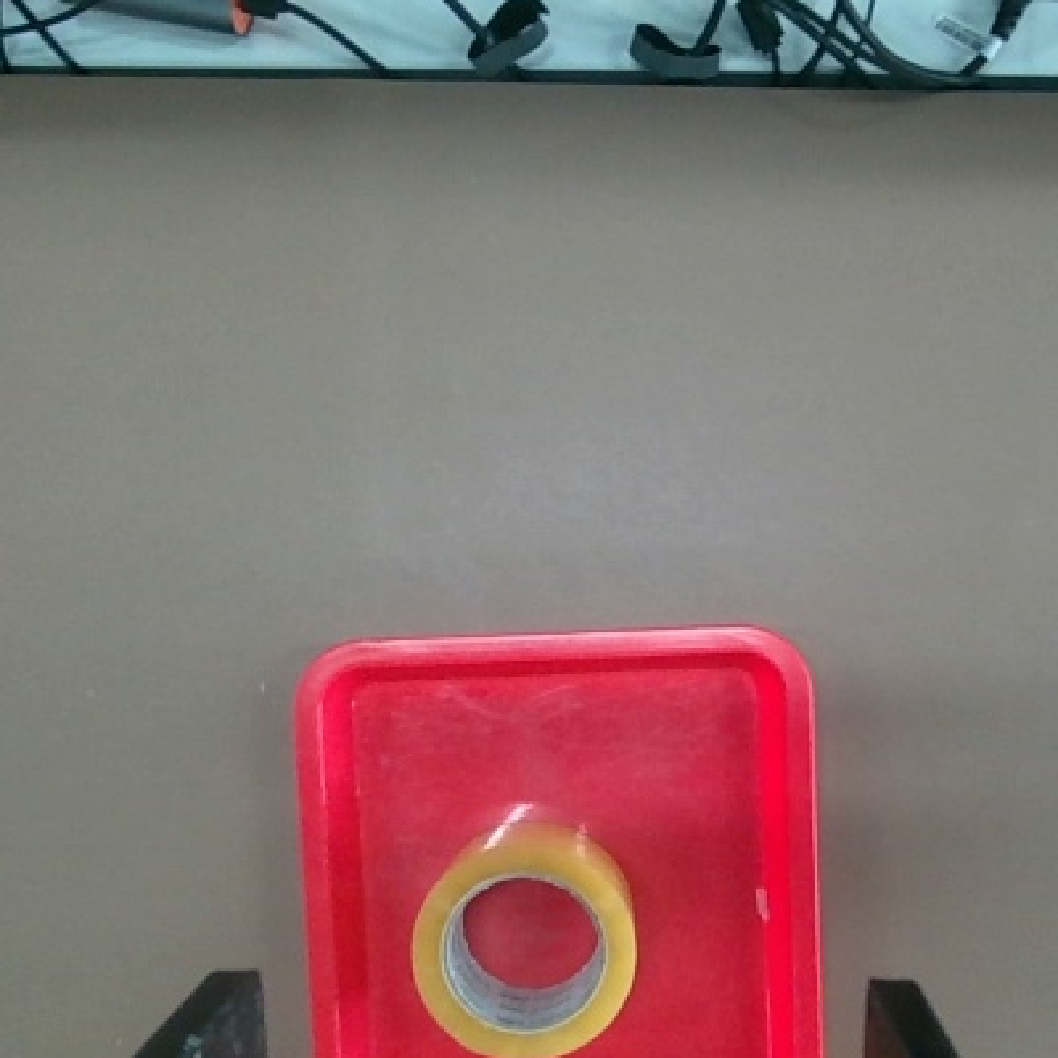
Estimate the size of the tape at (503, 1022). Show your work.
True size ≈ 11.7 cm
Edges: (445, 1030), (612, 863)
Size in pixels = sqrt((612 - 445)^2 + (1030 - 863)^2) = 236 px
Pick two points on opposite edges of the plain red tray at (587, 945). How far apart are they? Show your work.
True size ≈ 26.7 cm
Edges: (309, 957), (817, 936)
Size in pixels = sqrt((817 - 309)^2 + (957 - 936)^2) = 508 px
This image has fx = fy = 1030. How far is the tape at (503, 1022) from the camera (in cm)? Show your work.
Depth = focal length * true size / size in pixels = 1030 * 11.7 / 236 = 51.1 cm
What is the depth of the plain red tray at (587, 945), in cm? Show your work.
Depth = focal length * true size / size in pixels = 1030 * 26.7 / 508 = 54.1 cm
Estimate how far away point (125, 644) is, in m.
0.551
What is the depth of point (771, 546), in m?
0.555
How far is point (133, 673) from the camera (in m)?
0.552
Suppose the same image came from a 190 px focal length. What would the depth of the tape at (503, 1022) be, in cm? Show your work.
Depth = focal length * true size / size in pixels = 190 * 11.7 / 236 = 9.4 cm
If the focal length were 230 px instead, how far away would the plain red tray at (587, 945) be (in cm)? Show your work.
Depth = focal length * true size / size in pixels = 230 * 26.7 / 508 = 12.1 cm
